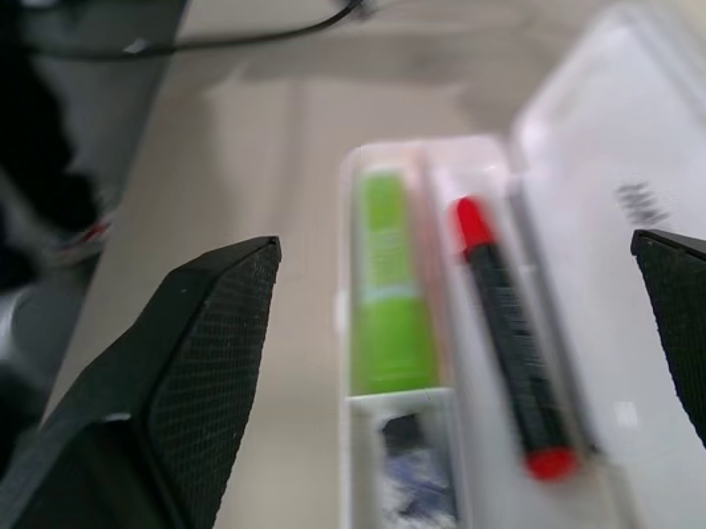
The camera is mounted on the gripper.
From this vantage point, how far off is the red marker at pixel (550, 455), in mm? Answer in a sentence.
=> The red marker at pixel (550, 455) sits 169 mm from the camera.
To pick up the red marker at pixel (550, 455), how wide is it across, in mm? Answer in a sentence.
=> The estimated width of the red marker at pixel (550, 455) is 15 mm.
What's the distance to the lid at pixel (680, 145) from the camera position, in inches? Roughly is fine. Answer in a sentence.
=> The range from the camera to the lid at pixel (680, 145) is 7 in.
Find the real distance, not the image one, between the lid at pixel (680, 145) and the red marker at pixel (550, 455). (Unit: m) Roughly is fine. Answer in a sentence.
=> The distance separating the lid at pixel (680, 145) and the red marker at pixel (550, 455) is roughly 0.11 m.
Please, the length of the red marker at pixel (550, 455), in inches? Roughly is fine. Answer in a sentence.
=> The estimated length of the red marker at pixel (550, 455) is 5 in.
